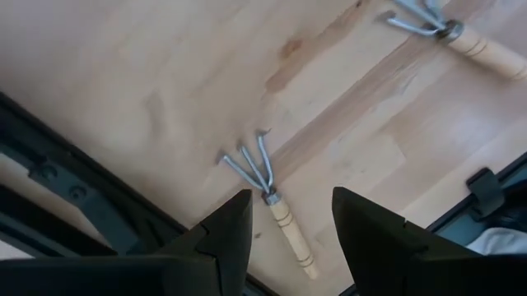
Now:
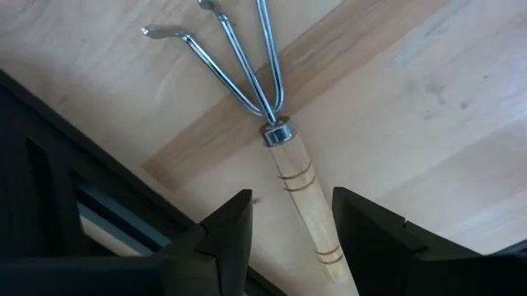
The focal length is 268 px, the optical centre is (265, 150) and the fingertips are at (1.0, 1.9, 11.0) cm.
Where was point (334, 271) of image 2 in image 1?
[309, 271]
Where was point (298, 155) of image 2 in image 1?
[283, 207]
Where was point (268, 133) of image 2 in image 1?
[267, 199]
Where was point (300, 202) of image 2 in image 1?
[286, 232]
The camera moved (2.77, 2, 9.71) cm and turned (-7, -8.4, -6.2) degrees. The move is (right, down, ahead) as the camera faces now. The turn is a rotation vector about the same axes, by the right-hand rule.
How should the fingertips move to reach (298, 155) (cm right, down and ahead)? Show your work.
In image 1: (283, 207)
Lens distortion: small
Without the rotation = (283, 207) rotated by (7, 8.4, 6.2) degrees = (318, 178)
Disparity in y = 178 − 155 = 23 px
Pixels from centre = 178 − 150 = 28 px
Depth = (focal length × move down − pixels from centre × move ahead) ÷ disparity = (268 × 2 − 28 × 9.71) ÷ 23 = (536 − 271.88) ÷ 23 = 264.12 ÷ 23 = 11.5 cm
Right of the camera = (x − centre x) × depth ÷ focal length = (298 − 265) × 11.5 ÷ 268 = 1.4 cm
Down from the camera = (y − centre y) × depth ÷ focal length = (155 − 150) × 11.5 ÷ 268 = 0.2 cm
Offset = (right, down, depth) − fingertips = (1.4, 0.2, 11.5) − (1.0, 1.9, 11.0) = (0.4, -1.7, 0.5) cm
Between the fingers? maybe
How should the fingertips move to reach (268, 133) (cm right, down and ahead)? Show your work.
In image 1: (267, 199)
Lens distortion: small
Without the rotation = (267, 199) rotated by (7, 8.4, 6.2) degrees = (303, 168)
Disparity in x = 303 − 268 = 35 px
Pixels from centre = 303 − 265 = 38 px
Depth = (focal length × move right − pixels from centre × move ahead) ÷ disparity = (268 × 2.77 − 38 × 9.71) ÷ 35 = (742.36 − 368.98) ÷ 35 = 373.38 ÷ 35 = 10.7 cm
Right of the camera = (x − centre x) × depth ÷ focal length = (268 − 265) × 10.7 ÷ 268 = 0.1 cm
Down from the camera = (y − centre y) × depth ÷ focal length = (133 − 150) × 10.7 ÷ 268 = -0.7 cm
Offset = (right, down, depth) − fingertips = (0.1, -0.7, 10.7) − (1.0, 1.9, 11.0) = (-0.9, -2.6, -0.3) cm
Between the fingers? no
